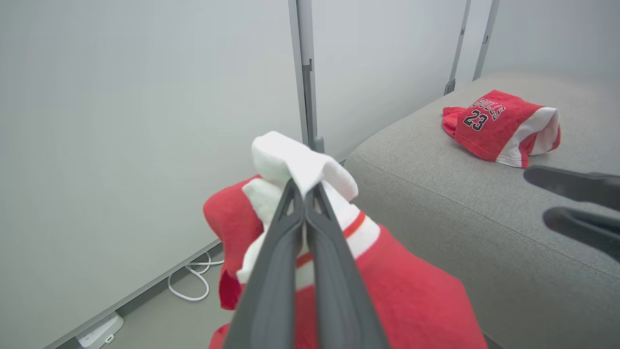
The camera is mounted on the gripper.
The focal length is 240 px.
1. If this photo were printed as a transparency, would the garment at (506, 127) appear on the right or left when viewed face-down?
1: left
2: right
1
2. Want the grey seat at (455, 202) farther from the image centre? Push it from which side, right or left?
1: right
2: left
2
